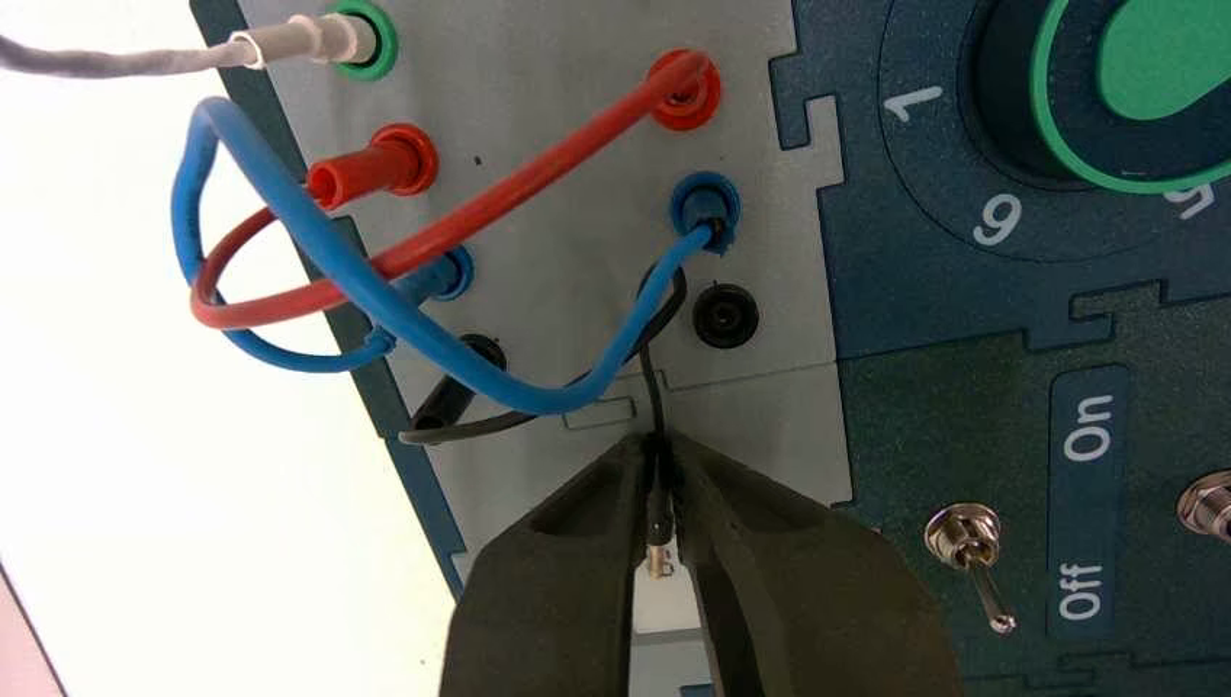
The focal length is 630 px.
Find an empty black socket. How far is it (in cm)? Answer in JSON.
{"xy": [725, 315], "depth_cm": 13.1}
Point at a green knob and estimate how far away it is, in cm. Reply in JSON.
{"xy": [1148, 73], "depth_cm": 8.9}
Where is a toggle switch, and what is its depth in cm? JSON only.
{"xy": [968, 539], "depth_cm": 14.1}
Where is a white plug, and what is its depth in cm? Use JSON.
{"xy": [312, 39], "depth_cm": 9.8}
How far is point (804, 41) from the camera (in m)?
0.110
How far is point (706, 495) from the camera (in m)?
0.106
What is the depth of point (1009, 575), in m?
0.151
